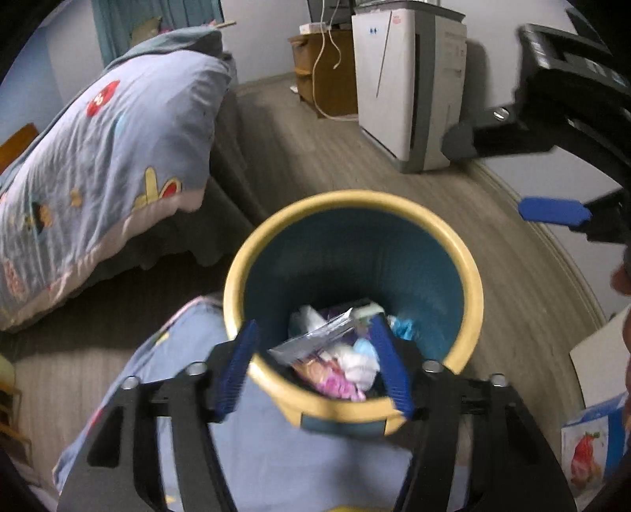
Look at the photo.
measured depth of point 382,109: 27 inches.
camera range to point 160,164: 8 inches.
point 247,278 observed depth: 10 inches.
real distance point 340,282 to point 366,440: 11 inches.
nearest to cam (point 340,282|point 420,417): Point 420,417.
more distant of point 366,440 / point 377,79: Point 377,79.
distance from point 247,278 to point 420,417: 9 inches.
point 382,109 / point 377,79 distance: 4 inches.
